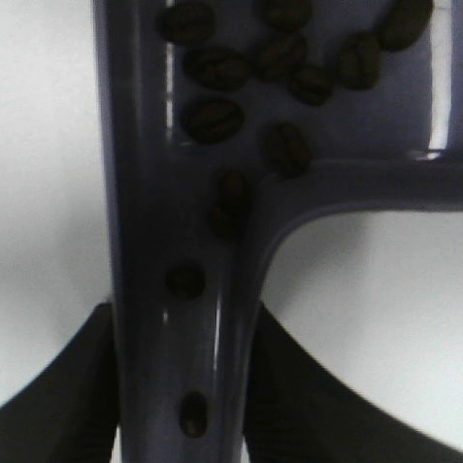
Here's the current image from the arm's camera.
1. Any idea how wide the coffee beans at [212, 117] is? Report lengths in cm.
1.0 cm
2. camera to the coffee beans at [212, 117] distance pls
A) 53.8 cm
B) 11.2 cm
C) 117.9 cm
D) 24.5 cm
B) 11.2 cm
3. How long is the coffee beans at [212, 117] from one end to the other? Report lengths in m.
0.015 m
